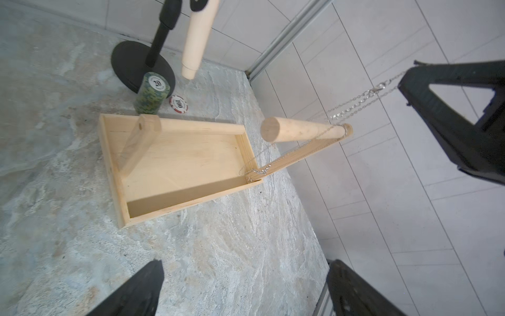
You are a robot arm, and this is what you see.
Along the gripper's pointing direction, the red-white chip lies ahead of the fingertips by 328 mm.
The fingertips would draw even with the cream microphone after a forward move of 243 mm.
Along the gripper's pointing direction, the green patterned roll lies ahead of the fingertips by 238 mm.
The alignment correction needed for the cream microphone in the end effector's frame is 58 mm left and 149 mm up.
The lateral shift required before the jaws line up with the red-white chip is 142 mm left.
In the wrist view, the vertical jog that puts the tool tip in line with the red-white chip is 31 mm up.
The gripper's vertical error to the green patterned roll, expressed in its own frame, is 65 mm up.
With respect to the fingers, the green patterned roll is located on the left.
